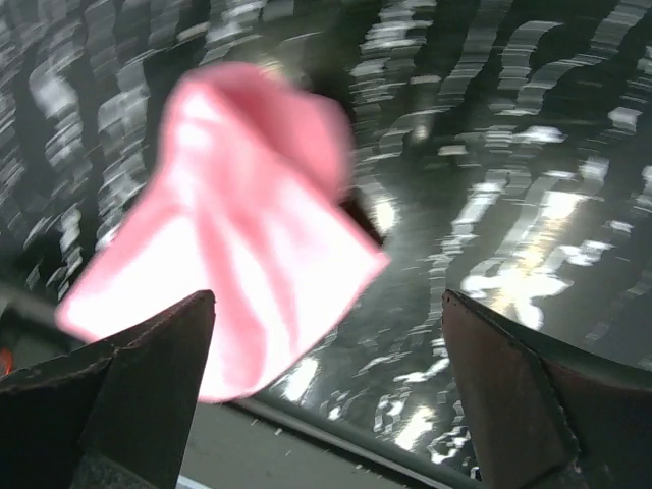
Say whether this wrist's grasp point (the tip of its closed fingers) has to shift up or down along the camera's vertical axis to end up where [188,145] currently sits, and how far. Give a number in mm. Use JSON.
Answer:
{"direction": "up", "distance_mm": 77}

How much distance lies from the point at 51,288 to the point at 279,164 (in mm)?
270

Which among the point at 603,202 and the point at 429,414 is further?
the point at 429,414

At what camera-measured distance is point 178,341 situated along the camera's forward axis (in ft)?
0.379

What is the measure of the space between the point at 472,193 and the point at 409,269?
0.071m

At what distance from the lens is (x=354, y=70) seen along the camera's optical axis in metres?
0.253

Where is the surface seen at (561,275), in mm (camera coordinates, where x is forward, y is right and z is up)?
(283, 166, -19)

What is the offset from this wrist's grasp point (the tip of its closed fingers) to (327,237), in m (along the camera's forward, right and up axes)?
(0.112, 0.000, 0.027)

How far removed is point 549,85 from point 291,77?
16.0 cm

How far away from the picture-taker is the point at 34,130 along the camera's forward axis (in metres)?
0.303

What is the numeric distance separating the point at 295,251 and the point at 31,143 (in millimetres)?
231

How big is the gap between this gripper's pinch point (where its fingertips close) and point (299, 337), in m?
0.167

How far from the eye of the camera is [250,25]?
9.94 inches

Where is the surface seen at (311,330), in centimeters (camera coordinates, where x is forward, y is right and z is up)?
(30.6, -1.4, -6.3)

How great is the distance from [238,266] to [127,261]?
0.068 m

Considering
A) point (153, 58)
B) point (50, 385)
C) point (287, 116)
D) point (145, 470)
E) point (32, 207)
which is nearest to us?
point (50, 385)

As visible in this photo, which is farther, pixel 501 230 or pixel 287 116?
pixel 501 230

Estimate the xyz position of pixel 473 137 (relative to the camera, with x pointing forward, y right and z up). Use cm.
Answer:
(25.7, 9.3, 7.2)

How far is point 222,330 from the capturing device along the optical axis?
0.275m

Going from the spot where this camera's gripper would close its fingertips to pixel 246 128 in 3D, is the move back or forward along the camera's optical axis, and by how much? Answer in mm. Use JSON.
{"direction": "forward", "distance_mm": 72}

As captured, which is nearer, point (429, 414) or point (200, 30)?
point (200, 30)

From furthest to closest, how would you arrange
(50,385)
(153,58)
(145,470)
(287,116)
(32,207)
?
(32,207), (153,58), (287,116), (145,470), (50,385)

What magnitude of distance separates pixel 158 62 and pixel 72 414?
0.264 m

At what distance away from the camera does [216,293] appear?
0.845 feet

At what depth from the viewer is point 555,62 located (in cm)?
23.5

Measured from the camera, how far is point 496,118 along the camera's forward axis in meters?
0.251

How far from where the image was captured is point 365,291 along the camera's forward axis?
31.2cm
